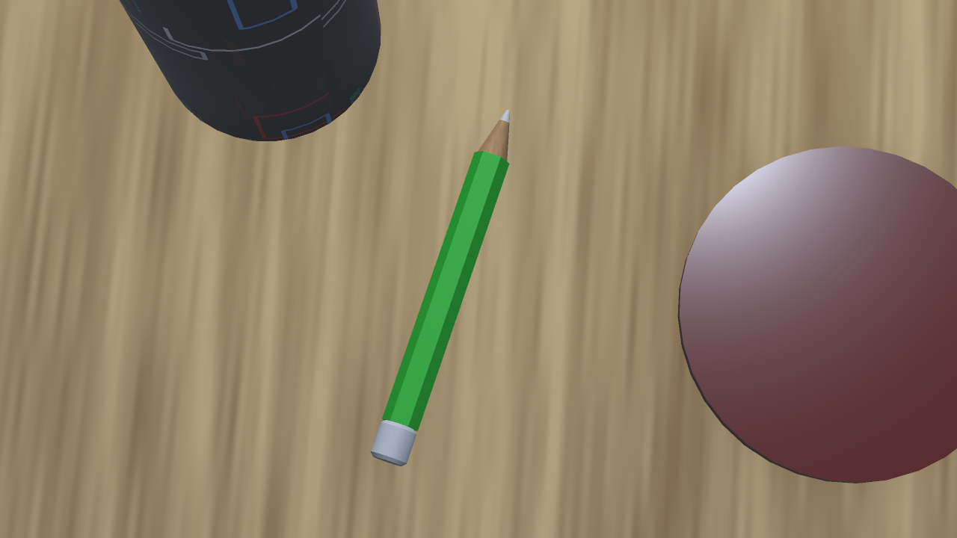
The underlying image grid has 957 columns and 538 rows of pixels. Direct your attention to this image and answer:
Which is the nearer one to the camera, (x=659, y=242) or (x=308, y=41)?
(x=308, y=41)

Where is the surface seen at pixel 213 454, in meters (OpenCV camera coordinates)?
(-0.070, 0.049, 0.453)

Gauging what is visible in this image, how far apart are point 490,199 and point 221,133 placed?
0.251 feet

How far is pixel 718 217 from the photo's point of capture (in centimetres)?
46.1

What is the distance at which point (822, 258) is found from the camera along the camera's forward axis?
45.9 cm

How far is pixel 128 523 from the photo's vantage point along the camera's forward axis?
0.449m

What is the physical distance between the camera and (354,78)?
44.9 cm

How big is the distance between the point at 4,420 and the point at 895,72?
25.8 centimetres

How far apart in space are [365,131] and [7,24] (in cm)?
10.3

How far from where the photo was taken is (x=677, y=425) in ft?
1.491

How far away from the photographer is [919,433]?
450mm

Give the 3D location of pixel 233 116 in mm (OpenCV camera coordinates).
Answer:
(-63, -39, 441)

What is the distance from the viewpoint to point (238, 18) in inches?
14.41

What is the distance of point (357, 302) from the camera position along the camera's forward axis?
0.461m

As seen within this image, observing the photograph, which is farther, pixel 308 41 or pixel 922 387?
pixel 922 387

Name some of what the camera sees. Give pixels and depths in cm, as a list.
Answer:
- pencil [443, 298]: 45.1 cm

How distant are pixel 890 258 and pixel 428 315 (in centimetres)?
12.4
